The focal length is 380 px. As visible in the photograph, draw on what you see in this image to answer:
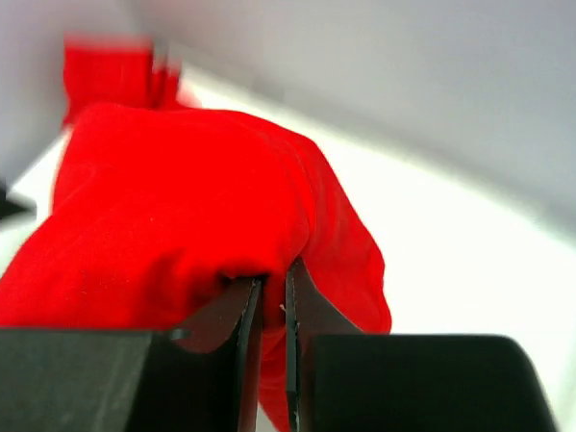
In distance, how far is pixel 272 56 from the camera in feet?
2.12

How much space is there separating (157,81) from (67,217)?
597mm

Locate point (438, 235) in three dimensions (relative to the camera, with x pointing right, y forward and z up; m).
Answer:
(0.212, 0.524, -0.027)

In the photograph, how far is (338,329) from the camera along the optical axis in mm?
76

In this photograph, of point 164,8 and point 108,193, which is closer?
point 108,193

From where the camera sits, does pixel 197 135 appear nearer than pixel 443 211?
Yes

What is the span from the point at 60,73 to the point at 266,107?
420 millimetres

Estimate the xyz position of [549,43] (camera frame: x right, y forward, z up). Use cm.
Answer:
(25.2, 35.7, 16.6)

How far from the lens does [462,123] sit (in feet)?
1.67

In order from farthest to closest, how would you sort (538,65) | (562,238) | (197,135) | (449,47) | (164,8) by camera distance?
(164,8), (562,238), (449,47), (538,65), (197,135)

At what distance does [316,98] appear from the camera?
0.66m

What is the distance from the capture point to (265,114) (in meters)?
0.67

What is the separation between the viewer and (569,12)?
0.33 metres

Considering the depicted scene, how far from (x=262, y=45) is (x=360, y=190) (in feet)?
0.98

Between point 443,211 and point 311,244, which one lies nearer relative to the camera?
point 311,244

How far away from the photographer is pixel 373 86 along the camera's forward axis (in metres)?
0.56

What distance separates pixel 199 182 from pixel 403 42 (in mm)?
420

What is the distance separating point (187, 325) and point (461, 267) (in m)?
0.49

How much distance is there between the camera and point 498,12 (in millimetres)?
363

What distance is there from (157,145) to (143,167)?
1.2 centimetres

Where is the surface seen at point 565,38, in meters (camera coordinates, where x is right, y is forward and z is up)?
(0.260, 0.346, 0.165)

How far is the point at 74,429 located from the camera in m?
0.03

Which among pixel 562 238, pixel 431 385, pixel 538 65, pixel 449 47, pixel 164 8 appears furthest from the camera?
pixel 164 8
